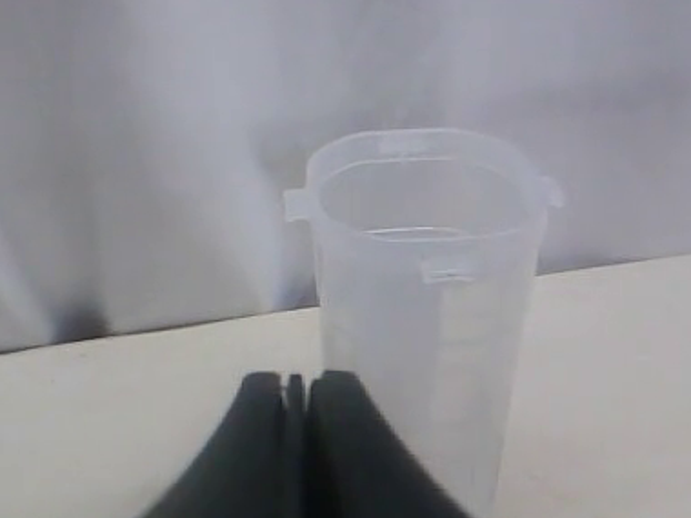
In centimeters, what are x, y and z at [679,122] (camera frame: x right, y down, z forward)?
(19.1, -7.8, 52.1)

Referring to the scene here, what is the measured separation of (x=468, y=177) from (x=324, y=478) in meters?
0.25

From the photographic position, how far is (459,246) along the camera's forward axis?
26.3cm

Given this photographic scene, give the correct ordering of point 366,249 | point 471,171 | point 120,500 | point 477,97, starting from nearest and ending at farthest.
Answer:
1. point 366,249
2. point 471,171
3. point 120,500
4. point 477,97

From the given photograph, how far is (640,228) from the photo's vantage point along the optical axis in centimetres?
55.6

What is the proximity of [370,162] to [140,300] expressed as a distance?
0.21 m

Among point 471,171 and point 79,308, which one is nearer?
point 471,171

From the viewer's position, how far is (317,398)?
105 mm

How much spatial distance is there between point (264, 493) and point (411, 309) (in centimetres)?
19.3

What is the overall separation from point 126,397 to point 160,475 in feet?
0.19

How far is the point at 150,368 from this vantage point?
0.47m

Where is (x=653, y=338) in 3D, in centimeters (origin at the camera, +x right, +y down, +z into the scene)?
(16.7, 4.3, 49.6)

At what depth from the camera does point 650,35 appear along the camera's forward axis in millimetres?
486

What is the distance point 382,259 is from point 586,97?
27.5cm

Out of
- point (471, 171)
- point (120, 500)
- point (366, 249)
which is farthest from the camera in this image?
point (120, 500)

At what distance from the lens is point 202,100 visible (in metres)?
0.43

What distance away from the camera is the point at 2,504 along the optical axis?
0.39m

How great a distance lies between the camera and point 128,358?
0.48 metres

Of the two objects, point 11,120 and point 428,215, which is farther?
point 11,120

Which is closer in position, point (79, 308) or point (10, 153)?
point (10, 153)

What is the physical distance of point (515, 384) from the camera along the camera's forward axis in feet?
1.52

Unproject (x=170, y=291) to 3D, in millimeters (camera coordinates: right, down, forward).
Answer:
(-97, 18, 489)

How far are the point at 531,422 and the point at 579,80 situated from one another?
187 millimetres
